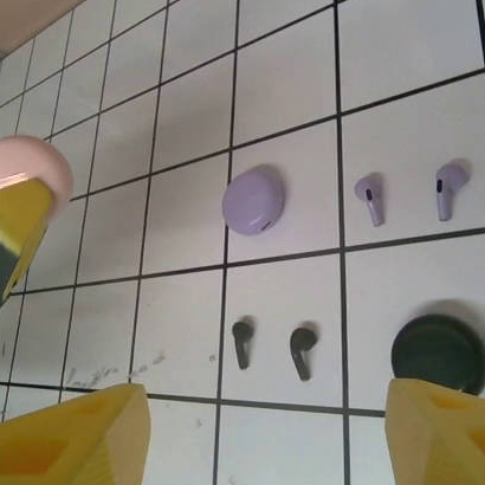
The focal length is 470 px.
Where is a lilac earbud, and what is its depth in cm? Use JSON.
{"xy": [452, 175], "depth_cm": 26.8}
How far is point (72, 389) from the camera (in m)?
0.439
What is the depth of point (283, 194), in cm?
34.8
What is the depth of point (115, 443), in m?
0.076
